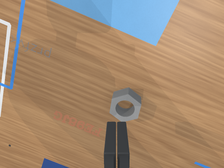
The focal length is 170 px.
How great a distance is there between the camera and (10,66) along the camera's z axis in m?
0.163

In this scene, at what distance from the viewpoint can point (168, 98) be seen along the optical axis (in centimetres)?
15.6

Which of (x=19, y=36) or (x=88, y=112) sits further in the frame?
(x=88, y=112)

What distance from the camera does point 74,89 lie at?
16.5 cm

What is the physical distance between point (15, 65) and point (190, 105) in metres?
0.166

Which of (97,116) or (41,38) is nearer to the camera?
(41,38)

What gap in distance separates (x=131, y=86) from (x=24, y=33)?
0.103m

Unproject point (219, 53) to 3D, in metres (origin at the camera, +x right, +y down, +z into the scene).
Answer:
(0.083, -0.024, 0.135)

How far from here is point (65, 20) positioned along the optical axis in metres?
0.140

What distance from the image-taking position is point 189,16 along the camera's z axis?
0.416 feet

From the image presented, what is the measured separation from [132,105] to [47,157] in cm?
12.8

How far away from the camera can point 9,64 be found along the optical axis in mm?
163

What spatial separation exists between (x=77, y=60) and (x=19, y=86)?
6.8cm

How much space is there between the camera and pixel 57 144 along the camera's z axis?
19.8 centimetres

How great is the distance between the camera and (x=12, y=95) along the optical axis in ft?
0.582

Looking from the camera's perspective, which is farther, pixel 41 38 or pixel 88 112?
pixel 88 112

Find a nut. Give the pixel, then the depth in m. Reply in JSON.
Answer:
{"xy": [124, 112], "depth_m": 0.161}

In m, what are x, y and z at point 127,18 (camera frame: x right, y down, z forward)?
(0.012, -0.050, 0.133)
